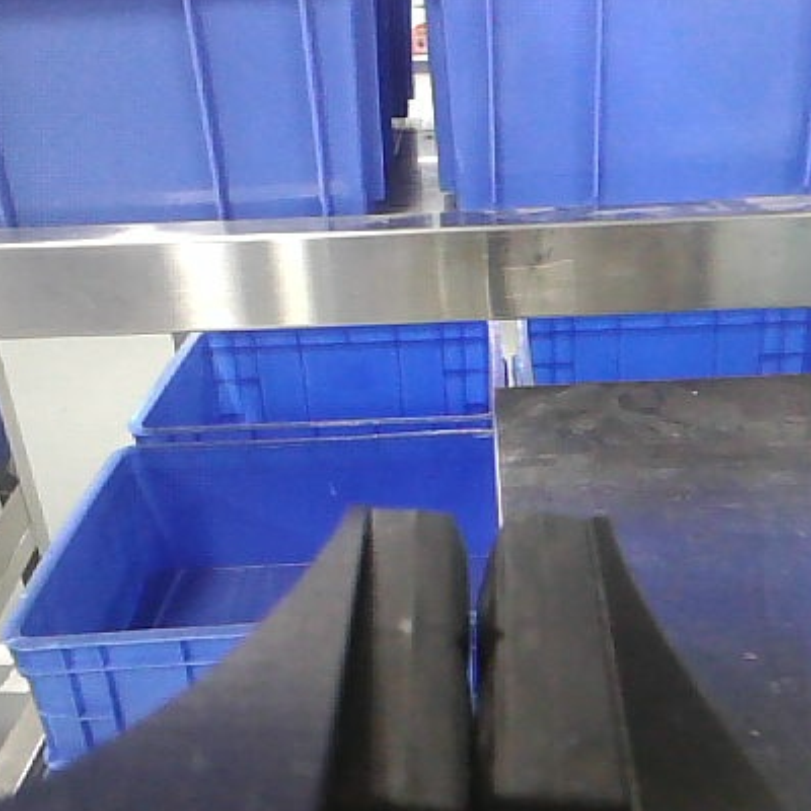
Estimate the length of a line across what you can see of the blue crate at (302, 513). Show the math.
Actual size ≈ 49.3 cm
Edges: (9, 646), (480, 434)
Apparent size = √((480 − 9)² + (646 − 434)²) = 517 px
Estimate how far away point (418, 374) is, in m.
1.40
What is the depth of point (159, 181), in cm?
62.4
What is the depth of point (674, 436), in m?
0.56
